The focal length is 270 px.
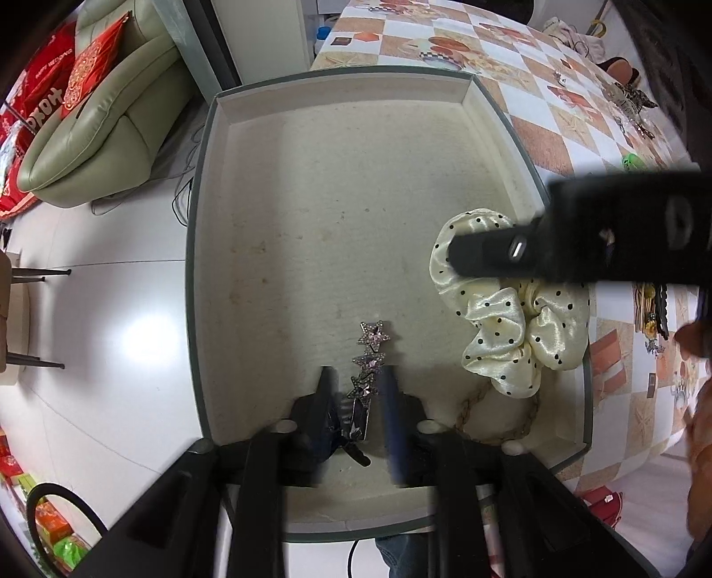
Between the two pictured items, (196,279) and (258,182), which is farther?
(258,182)

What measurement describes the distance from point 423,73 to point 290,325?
21.5cm

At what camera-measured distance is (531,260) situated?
7.5 cm

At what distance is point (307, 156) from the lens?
16.8 centimetres

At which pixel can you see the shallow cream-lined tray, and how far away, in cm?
(338, 187), 16.3 cm

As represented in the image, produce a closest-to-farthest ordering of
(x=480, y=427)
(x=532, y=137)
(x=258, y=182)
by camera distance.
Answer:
(x=480, y=427) < (x=258, y=182) < (x=532, y=137)

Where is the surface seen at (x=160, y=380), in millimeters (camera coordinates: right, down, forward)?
(-637, 244, 687)

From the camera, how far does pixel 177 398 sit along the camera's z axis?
681 millimetres

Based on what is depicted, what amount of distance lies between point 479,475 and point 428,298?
0.103 metres

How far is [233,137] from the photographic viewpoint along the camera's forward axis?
173 millimetres

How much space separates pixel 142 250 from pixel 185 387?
0.520 meters

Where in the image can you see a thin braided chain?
(477, 398)

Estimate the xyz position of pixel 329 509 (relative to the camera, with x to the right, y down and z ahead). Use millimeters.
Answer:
(-17, 119, 125)

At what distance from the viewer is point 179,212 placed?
0.762 metres

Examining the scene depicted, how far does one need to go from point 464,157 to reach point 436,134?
28mm

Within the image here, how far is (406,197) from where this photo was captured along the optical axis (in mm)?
163

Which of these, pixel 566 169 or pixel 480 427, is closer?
pixel 480 427

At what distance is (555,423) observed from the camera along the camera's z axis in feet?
0.460

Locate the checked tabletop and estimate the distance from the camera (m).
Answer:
[556, 147], 0.184 m

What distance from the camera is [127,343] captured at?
2.294 ft
